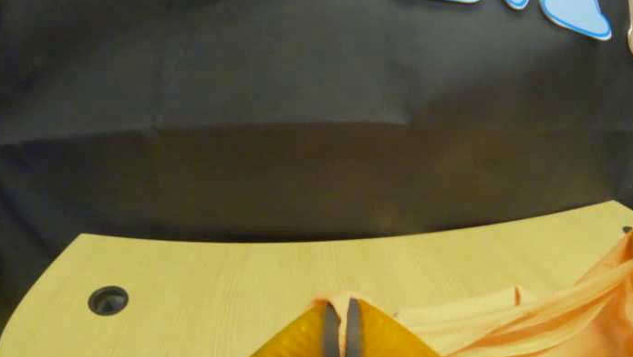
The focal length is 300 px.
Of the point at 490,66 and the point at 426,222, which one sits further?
the point at 426,222

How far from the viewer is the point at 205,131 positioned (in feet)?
1.014

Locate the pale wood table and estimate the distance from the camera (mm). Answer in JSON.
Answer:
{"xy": [194, 294], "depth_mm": 284}

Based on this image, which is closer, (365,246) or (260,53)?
(260,53)

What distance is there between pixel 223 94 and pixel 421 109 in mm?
224

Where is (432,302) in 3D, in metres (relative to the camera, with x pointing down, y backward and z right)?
(0.154, -0.272, 0.123)

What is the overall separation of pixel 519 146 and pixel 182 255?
1.621 feet

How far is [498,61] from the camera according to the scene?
293 millimetres

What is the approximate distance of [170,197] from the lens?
1.126 feet

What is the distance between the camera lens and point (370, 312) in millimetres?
124

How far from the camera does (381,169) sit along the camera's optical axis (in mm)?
335

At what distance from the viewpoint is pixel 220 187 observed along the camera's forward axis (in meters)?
0.338

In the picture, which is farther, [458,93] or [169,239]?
[169,239]

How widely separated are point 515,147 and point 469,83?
131mm

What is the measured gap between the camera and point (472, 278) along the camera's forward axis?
300mm

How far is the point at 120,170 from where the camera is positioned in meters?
0.327

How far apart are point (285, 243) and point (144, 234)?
8.22 inches

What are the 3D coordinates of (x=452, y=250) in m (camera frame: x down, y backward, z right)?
(0.113, -0.354, 0.183)
